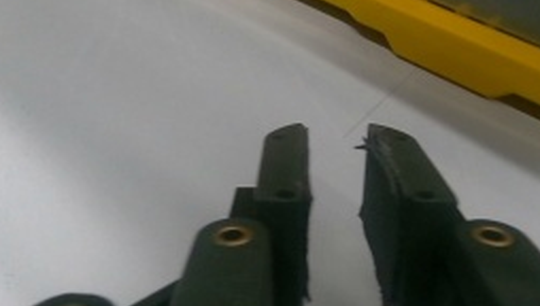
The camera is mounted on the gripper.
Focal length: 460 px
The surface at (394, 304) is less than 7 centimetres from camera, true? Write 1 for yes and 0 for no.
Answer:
0
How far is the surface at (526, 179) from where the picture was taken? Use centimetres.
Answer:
16.9
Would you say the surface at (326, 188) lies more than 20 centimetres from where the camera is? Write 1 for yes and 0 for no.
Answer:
0
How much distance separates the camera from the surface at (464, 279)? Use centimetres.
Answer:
6.7
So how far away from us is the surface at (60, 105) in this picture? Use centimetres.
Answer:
19.1
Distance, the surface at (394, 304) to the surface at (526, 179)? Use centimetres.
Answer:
11.5
